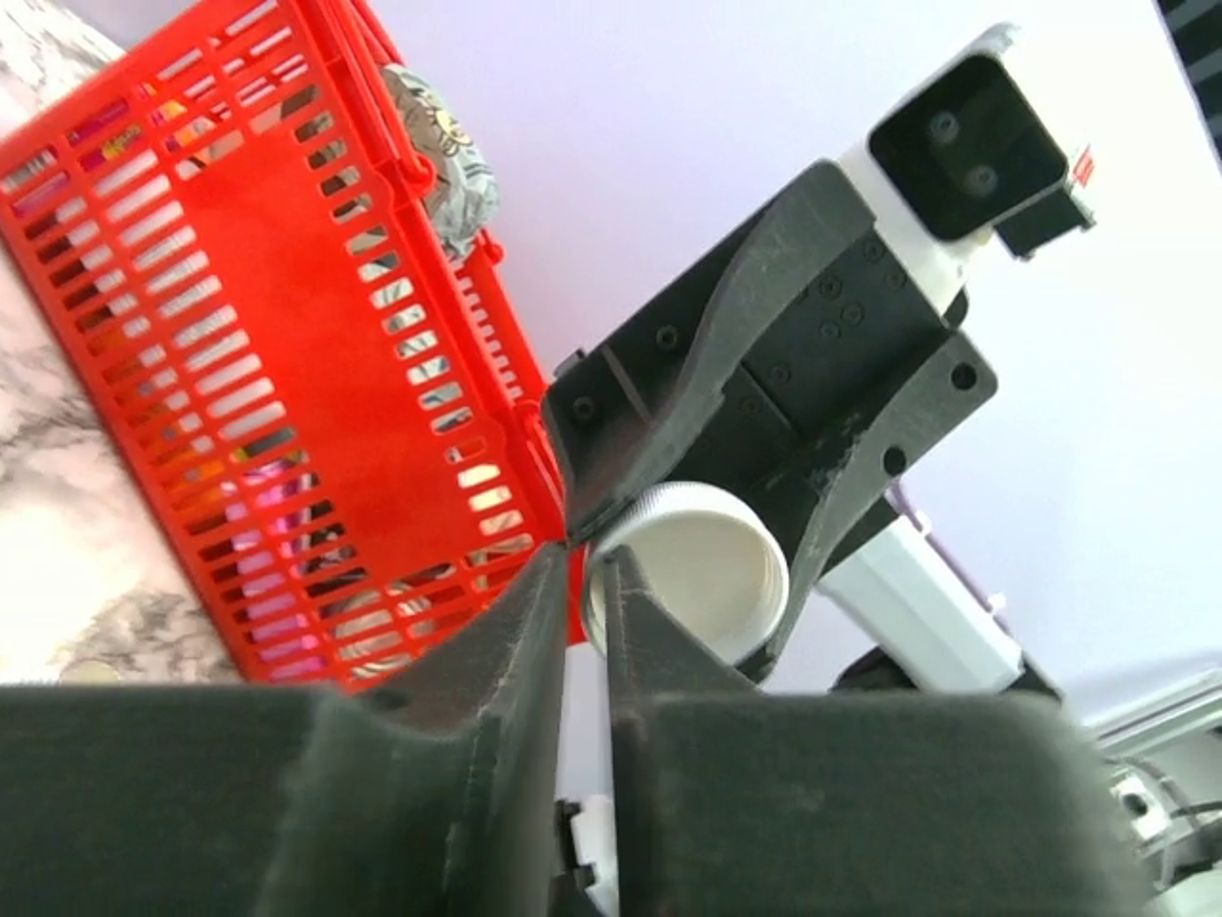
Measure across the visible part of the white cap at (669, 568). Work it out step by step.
True size: about 4.1 cm
Edges: (588, 562), (788, 579)
Apparent size = sqrt((788 - 588)^2 + (579 - 562)^2) = 201 px
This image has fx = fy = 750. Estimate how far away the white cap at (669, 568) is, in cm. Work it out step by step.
Depth = focal length * true size / apparent size = 750 * 4.1 / 201 = 15.3 cm
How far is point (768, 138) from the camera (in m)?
0.753
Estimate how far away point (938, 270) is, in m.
0.213
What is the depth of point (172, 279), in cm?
42.1
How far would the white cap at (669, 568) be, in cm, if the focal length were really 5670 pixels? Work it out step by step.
Depth = focal length * true size / apparent size = 5670 * 4.1 / 201 = 115.7 cm
